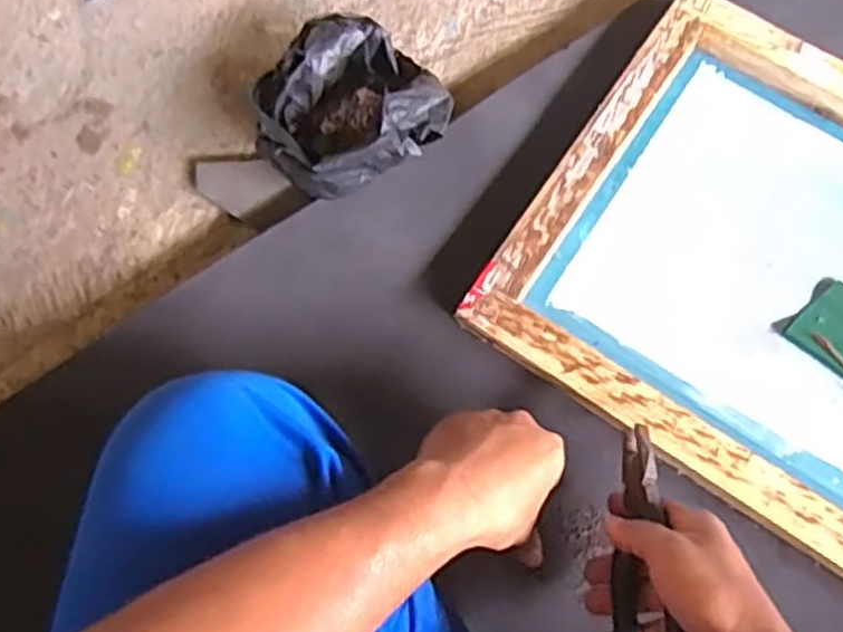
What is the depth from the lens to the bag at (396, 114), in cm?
69.7
